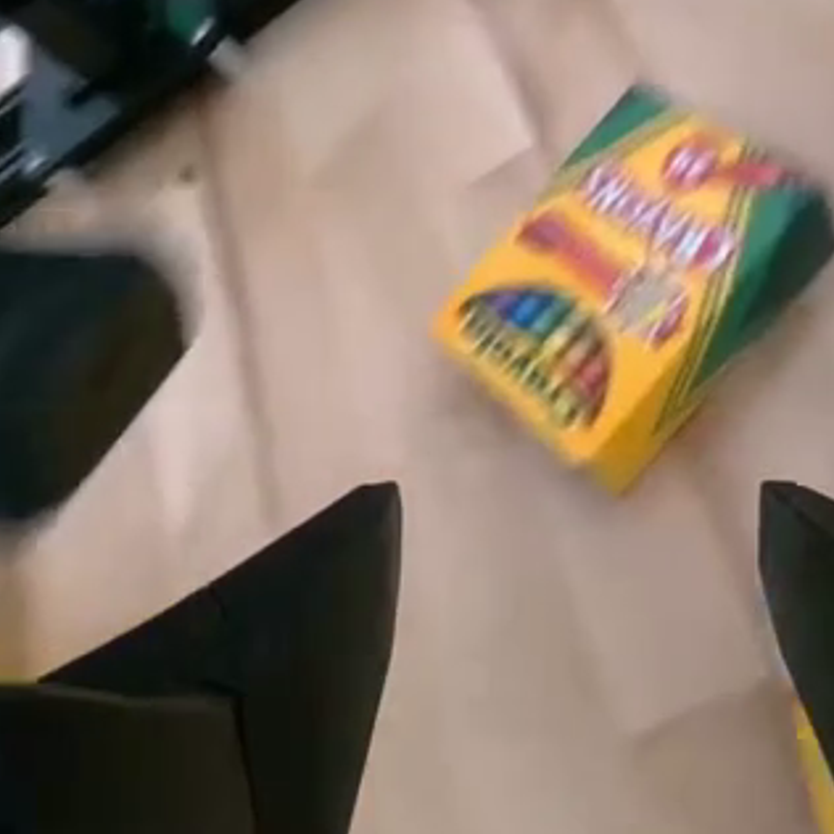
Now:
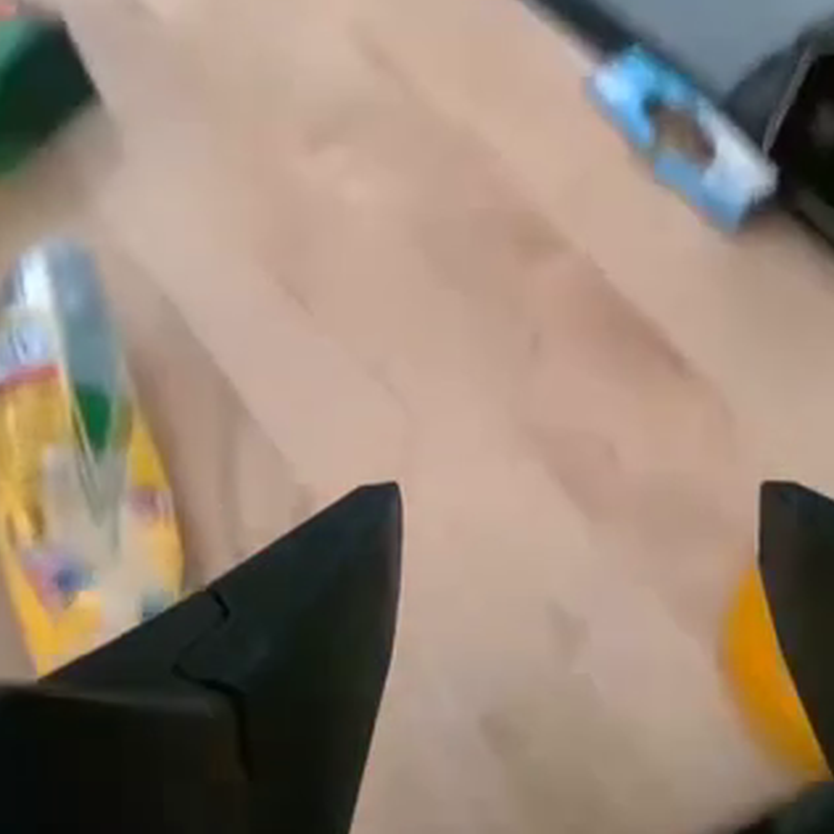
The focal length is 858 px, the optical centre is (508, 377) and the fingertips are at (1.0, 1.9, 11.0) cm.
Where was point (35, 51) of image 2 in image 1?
[796, 231]
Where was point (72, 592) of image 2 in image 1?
out of view
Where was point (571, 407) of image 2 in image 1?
out of view
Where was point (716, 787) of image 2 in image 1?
out of view
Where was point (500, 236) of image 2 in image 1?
out of view
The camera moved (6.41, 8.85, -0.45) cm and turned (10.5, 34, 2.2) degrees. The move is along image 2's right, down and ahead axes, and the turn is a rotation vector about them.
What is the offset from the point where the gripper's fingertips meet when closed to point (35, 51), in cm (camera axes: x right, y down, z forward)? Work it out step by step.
Match in image 1: (796, 231)
Lens distortion: small
Without the rotation = (796, 231) rotated by (-10.5, -34, -2.2) degrees = (267, 395)
Shift in y = 395 - 51 = 344 px
Pixels from centre = 395 - 377 = 18 px
Depth = (focal length * move down - pixels from centre * move ahead) / shift = (858 * 8.85 - 18 * (-0.45)) / 344 = (7593.3 - (-8.1)) / 344 = 7601.4 / 344 = 22.1 cm
Right of the camera ~ -12.3 cm
Down from the camera ~ -8.5 cm
From the fingertips = (right, down, depth) - fingertips = (-12.3, -8.5, 22.1) - (1.0, 1.9, 11.0) = (-13.3, -10.4, 11.1) cm
Between the fingers? no
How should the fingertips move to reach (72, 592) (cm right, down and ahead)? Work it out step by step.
Match in image 1: out of view, so can't triangulate
Depth ~ 14.4 cm
Right of the camera = (x - centre x) * depth / focal length = (72 - 508) * 14.4 / 858 = -7.3 cm
Down from the camera = (y - centre y) * depth / focal length = (592 - 377) * 14.4 / 858 = 3.6 cm
From the fingertips = (right, down, depth) - fingertips = (-7.3, 3.6, 14.4) - (1.0, 1.9, 11.0) = (-8.3, 1.7, 3.4) cm
Between the fingers? no
